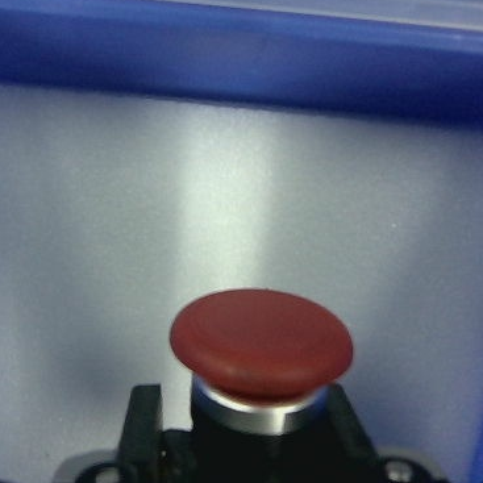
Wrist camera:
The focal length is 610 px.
If the red button at 262,345 slid into the white foam, which way would the white foam get knocked from the camera's view, left or right?
[A] left [B] right
A
After the wrist spins the camera half a turn around its viewing axis, where would the white foam be relative to the red button at 262,345: right or left?
[A] left [B] right
B
Turn the image upside down: which of the white foam or the red button at 262,345 would now appear higher?
[A] the white foam [B] the red button
B
